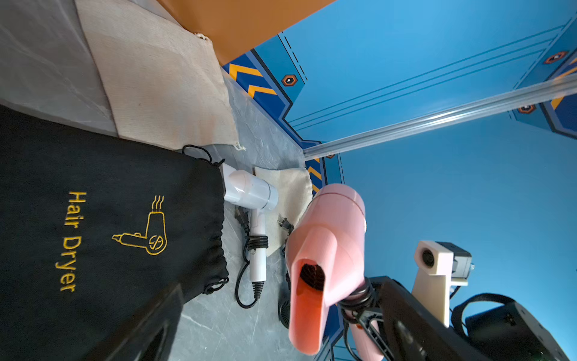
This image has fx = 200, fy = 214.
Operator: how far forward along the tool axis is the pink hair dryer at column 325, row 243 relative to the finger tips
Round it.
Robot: 4 cm
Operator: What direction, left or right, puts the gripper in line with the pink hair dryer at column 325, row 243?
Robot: right
